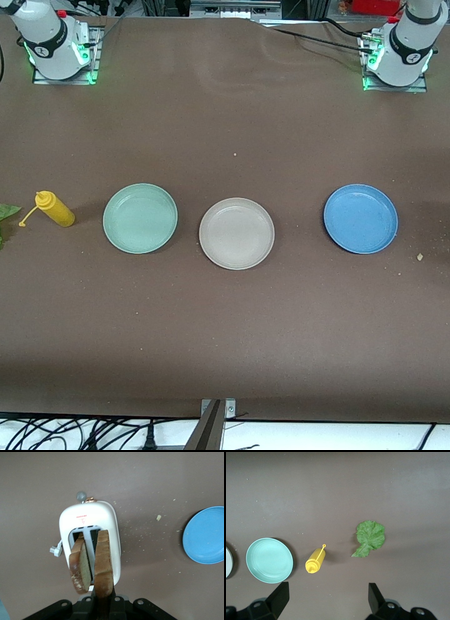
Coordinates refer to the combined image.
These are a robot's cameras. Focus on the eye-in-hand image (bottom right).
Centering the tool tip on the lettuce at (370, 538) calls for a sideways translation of 14.0 cm to the right.
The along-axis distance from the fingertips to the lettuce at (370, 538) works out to 37.9 cm.
